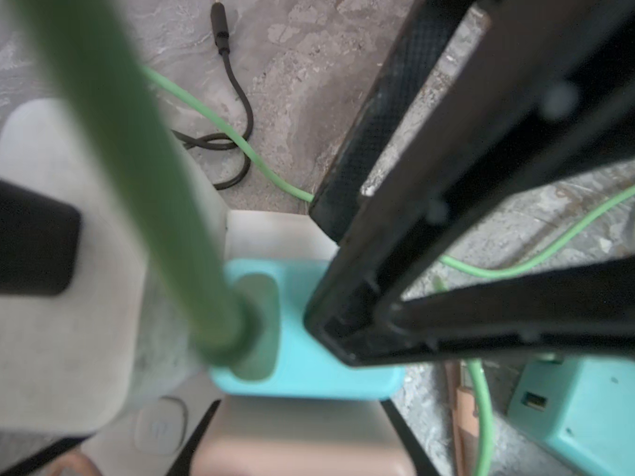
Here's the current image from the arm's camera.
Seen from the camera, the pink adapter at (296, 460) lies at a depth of 5.7 cm.
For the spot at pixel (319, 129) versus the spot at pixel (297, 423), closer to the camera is the spot at pixel (297, 423).
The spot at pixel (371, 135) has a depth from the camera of 7.9 cm.
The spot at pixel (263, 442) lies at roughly 5.8 cm from the camera.
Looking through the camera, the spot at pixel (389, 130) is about 7.8 cm away.
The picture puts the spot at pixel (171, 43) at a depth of 15.8 cm.
